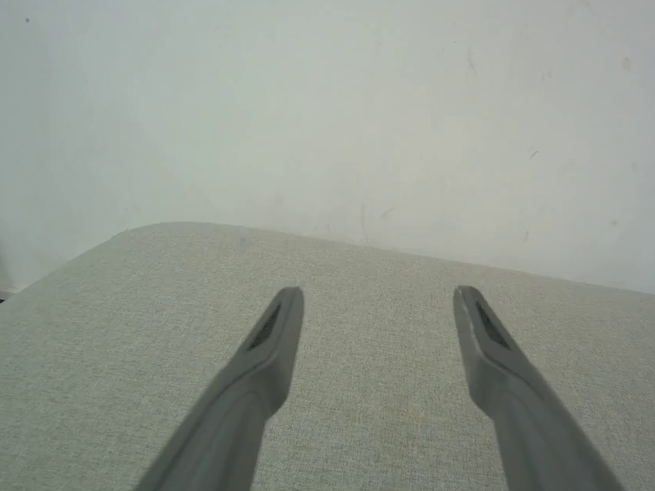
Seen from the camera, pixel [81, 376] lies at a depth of 27.9 cm.
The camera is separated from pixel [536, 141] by 50.9 cm.
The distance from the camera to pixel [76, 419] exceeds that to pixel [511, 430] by 18.4 cm.
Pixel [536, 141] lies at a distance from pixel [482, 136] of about 7.8 cm.
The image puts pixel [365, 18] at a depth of 49.9 cm.
